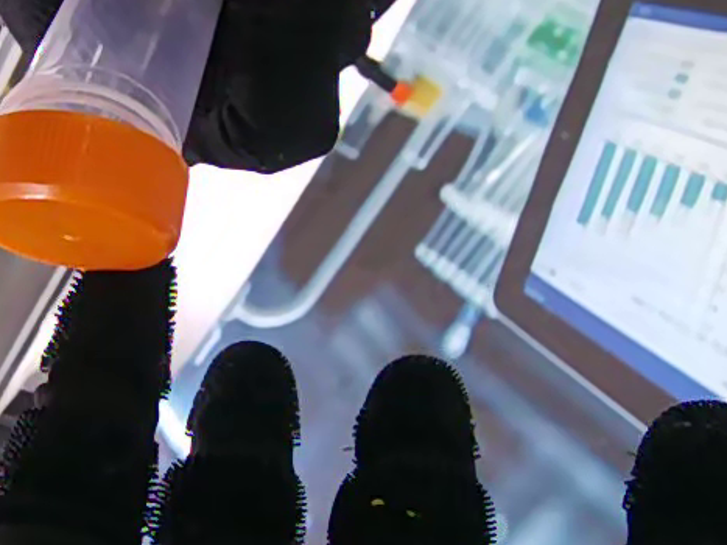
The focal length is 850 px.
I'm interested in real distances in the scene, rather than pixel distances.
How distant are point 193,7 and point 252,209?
1053 mm

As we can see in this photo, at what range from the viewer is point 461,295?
0.90 meters

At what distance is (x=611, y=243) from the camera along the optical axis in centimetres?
81.2

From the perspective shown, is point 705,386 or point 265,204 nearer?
point 705,386

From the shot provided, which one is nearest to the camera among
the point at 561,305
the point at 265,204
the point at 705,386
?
the point at 705,386

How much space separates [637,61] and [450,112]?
209 millimetres

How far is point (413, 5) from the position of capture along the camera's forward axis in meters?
1.12

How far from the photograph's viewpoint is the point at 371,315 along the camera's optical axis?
0.97m

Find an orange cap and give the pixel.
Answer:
(78, 189)

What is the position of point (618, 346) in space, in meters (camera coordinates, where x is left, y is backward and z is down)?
(-0.203, -0.769, 0.061)

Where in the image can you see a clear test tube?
(129, 52)

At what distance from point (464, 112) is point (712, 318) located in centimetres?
37.6

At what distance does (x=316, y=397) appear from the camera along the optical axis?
0.98m

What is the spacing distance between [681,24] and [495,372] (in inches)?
13.99

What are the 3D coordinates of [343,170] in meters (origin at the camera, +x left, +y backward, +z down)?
(0.031, -1.092, -0.128)

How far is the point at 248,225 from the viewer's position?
1.19 m

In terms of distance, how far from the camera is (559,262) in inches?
33.07

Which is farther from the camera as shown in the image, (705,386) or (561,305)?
(561,305)

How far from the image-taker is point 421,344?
913 mm
